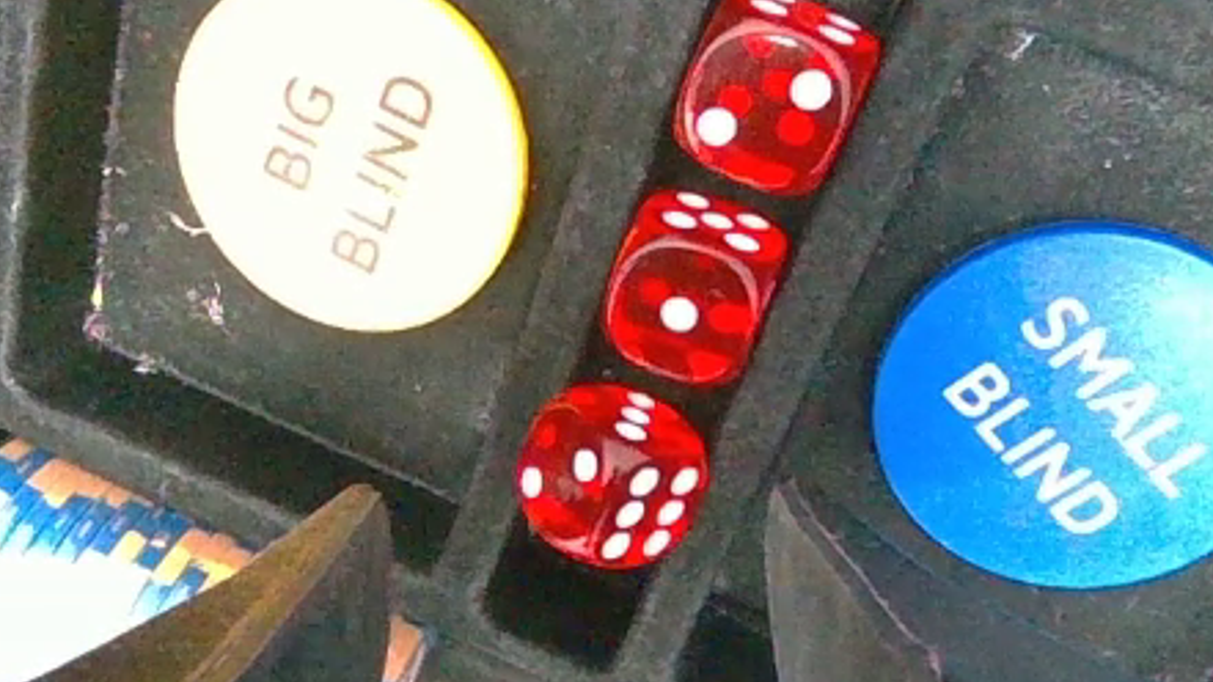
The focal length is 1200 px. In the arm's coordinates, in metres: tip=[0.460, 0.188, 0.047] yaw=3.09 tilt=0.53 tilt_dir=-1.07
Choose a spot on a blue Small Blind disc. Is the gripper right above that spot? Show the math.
Blue Small Blind disc: at (1085, 405)
Where the gripper would land: (581, 508)
Offset right in the image ~ 0.058 m
Offset up in the image ~ 0.016 m
Image right, in the arm's axes = (cos(yaw), sin(yaw)) = (cos(3.09), sin(3.09)) = (-0.999, 0.052)
Image up, in the arm's axes = (-sin(yaw), cos(yaw)) = (-0.052, -0.999)
Move = offset right * image right + offset up * image up = 0.058 * (-0.999, 0.052) + 0.016 * (-0.052, -0.999) = (-0.059, -0.013) m
Target = tip + move = (0.460, 0.188) + (-0.059, -0.013) = (0.401, 0.175) m
Length of the move = sqrt((-0.059)**2 + (-0.013)**2) = 0.060 m
Lined up (within 0.02 m)? 0.060 >= 0.02, so no
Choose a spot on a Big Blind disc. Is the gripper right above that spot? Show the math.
Big Blind disc: at (353, 144)
Where the gripper would land: (581, 508)
Offset right in the image ~ -0.034 m
Offset up in the image ~ 0.041 m
Image right, in the arm's axes = (cos(yaw), sin(yaw)) = (cos(3.09), sin(3.09)) = (-0.999, 0.052)
Image up, in the arm's axes = (-sin(yaw), cos(yaw)) = (-0.052, -0.999)
Move = offset right * image right + offset up * image up = -0.034 * (-0.999, 0.052) + 0.041 * (-0.052, -0.999) = (0.032, -0.043) m
Target = tip + move = (0.460, 0.188) + (0.032, -0.043) = (0.492, 0.145) m
Length of the move = sqrt(0.032**2 + (-0.043)**2) = 0.054 m
Lined up (within 0.02 m)? 0.054 >= 0.02, so no
